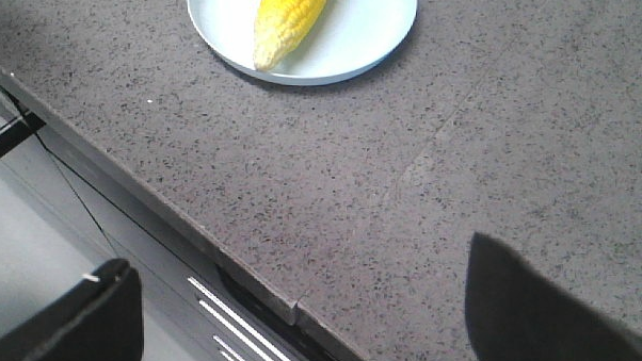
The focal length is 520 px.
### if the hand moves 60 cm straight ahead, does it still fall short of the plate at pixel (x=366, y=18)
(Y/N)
N

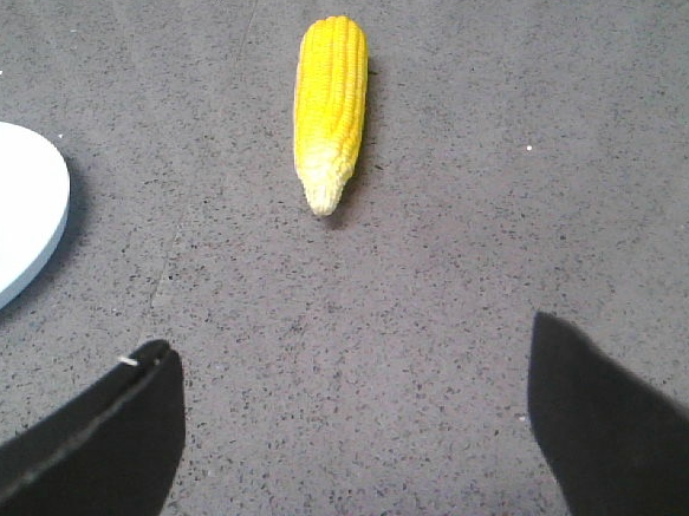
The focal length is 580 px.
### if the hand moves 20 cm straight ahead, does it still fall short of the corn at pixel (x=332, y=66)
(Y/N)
Y

